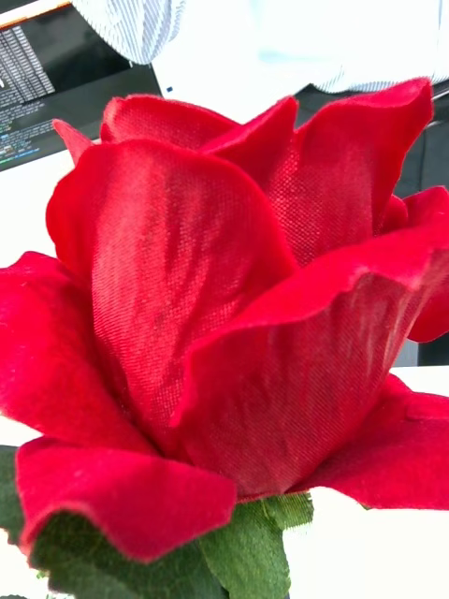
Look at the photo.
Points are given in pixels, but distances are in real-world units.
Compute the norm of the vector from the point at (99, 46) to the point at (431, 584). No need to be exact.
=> 6 feet
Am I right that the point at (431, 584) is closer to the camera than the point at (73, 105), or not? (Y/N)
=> Y
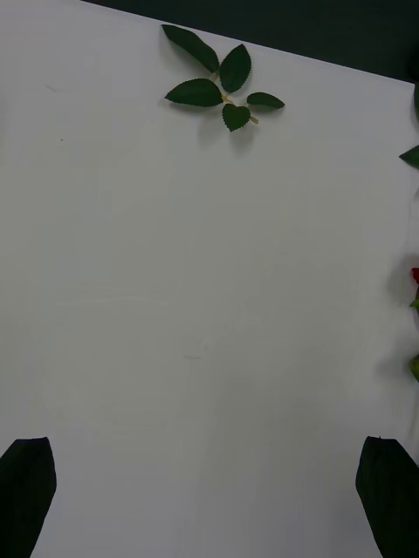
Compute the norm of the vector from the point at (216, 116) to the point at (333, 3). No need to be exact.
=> 2 feet
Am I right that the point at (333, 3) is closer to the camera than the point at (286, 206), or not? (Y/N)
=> N
